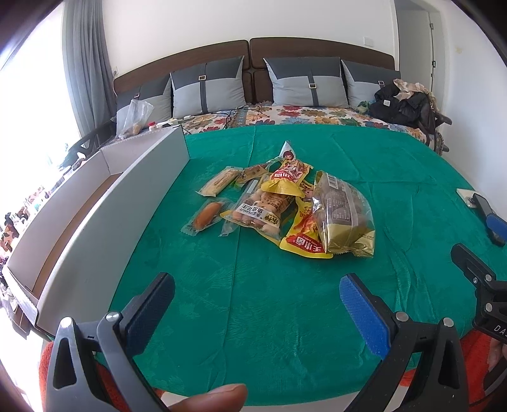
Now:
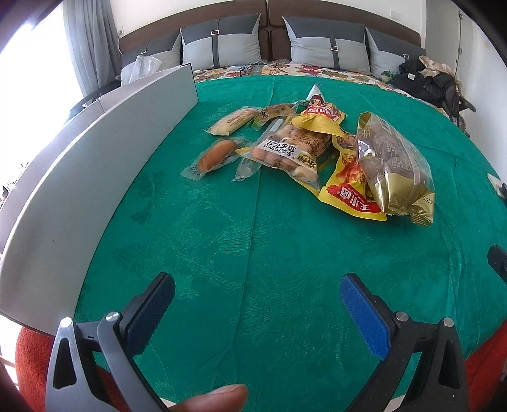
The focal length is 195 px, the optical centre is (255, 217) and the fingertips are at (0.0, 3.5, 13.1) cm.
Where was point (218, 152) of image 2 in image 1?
[208, 213]
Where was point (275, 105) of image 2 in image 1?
[252, 166]
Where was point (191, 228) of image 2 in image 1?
[191, 272]
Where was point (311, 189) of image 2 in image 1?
[273, 241]
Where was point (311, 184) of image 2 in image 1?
[274, 237]
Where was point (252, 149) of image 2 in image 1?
[232, 212]
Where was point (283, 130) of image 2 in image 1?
[255, 194]
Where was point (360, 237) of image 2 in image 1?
[312, 272]
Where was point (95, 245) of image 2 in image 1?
[116, 283]
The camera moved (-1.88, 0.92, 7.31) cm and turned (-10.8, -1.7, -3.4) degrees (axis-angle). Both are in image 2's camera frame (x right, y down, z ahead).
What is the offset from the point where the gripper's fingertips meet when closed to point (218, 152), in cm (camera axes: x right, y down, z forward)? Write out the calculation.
Same point in image 1: (208, 213)
Lens distortion: too large to triangulate
Depth by eye ≈ 20.3 cm
Right of the camera ≈ -4.1 cm
Down from the camera ≈ -7.1 cm
Offset = (right, down, depth) - fingertips = (-4.1, -7.1, 20.3) - (0.0, 3.5, 13.1) = (-4.1, -10.6, 7.2) cm
Would closing now pinch that exact spot? no
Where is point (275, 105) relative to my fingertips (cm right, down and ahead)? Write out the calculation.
Same point in image 1: (252, 166)
Lens distortion: too large to triangulate
Depth by eye ≈ 25.2 cm
Right of the camera ≈ 2.8 cm
Down from the camera ≈ -16.5 cm
Offset = (right, down, depth) - fingertips = (2.8, -16.5, 25.2) - (0.0, 3.5, 13.1) = (2.8, -20.0, 12.1) cm
Would closing now pinch that exact spot? no
